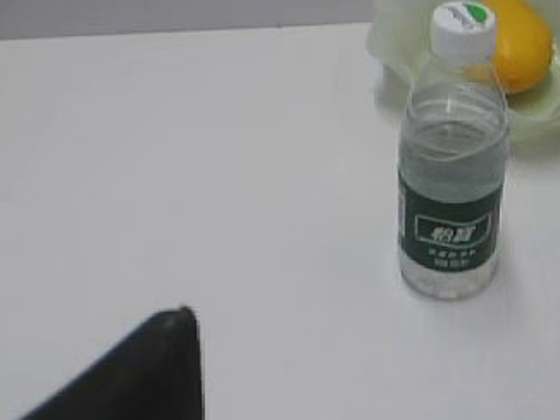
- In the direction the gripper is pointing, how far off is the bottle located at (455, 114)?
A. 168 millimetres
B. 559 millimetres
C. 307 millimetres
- C
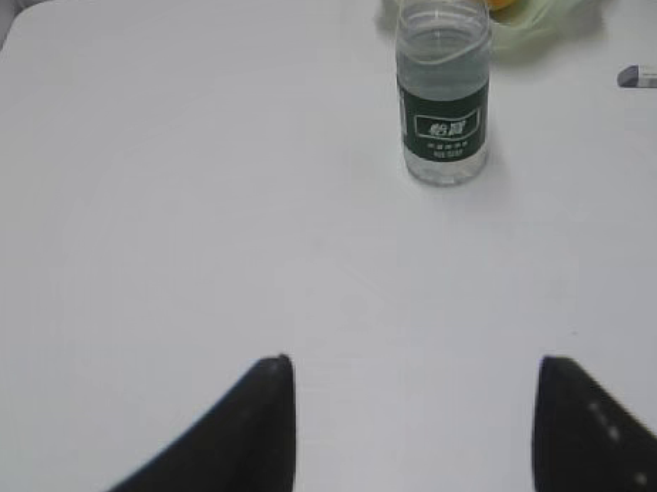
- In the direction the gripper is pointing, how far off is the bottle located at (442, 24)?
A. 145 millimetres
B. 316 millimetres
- B
